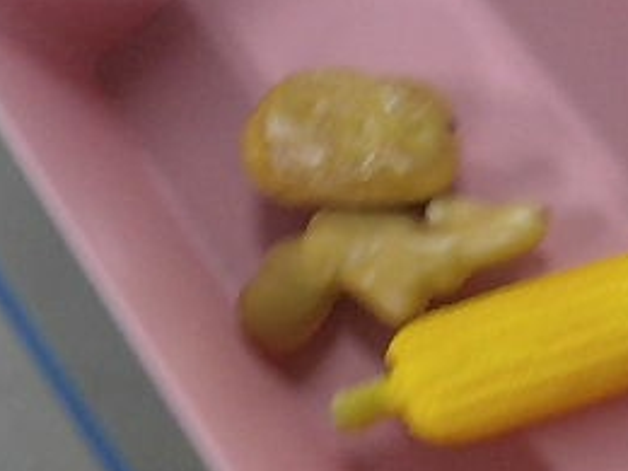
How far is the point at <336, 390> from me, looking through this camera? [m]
~0.469 meters
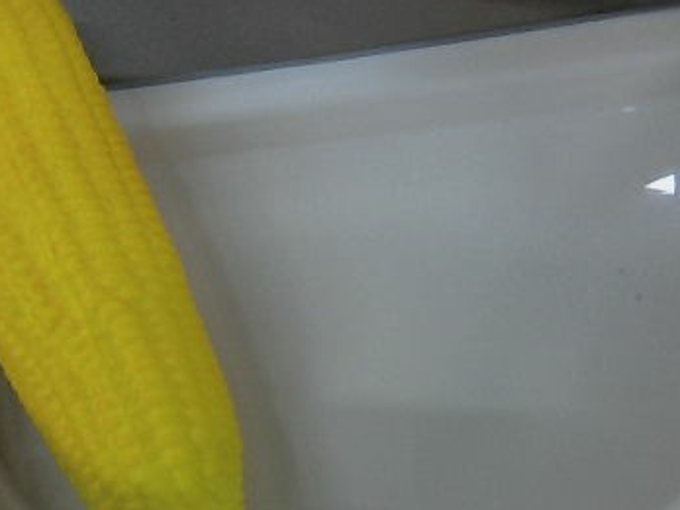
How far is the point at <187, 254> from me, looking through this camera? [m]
~0.243 meters
